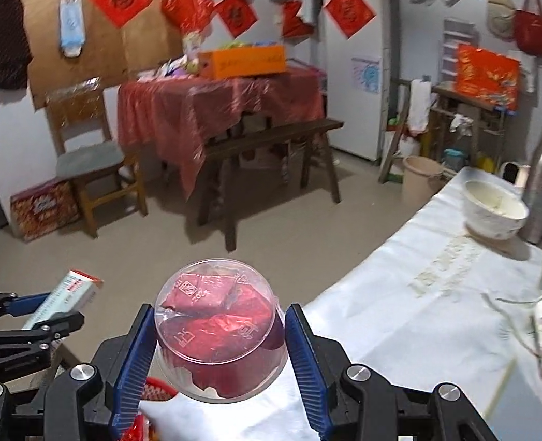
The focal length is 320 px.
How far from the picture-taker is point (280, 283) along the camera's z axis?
132.7 cm

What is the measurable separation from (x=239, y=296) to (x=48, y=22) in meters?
2.04

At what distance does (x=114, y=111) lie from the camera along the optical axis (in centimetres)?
179.1

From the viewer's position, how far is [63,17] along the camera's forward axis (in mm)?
1271

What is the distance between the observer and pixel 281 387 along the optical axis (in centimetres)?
22.2

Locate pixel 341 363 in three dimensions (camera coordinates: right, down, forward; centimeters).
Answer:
(2.1, 4.0, 8.4)

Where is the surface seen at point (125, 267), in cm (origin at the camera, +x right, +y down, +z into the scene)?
(-68.3, 22.2, 137.8)

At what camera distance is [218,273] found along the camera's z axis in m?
0.11

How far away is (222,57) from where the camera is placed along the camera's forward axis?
129.1cm

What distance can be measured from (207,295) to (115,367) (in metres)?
0.04

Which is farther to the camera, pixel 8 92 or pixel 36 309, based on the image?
pixel 8 92

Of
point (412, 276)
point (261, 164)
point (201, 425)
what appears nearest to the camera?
point (201, 425)

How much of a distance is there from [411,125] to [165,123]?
1.51 metres

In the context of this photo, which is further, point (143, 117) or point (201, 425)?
point (143, 117)

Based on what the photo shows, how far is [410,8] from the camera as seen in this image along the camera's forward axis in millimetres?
1861

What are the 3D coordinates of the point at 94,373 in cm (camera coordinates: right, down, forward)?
(-4.4, 3.9, 6.5)

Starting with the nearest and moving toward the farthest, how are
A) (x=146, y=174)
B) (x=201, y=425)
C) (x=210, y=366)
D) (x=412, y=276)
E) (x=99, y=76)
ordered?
(x=210, y=366) → (x=201, y=425) → (x=412, y=276) → (x=99, y=76) → (x=146, y=174)

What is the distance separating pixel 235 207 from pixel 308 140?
589 mm

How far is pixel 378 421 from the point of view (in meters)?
0.06

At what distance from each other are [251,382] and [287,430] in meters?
0.13

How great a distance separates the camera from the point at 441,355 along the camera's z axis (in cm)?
24.1

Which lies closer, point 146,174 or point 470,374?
point 470,374

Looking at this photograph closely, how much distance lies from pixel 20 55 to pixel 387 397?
1902mm
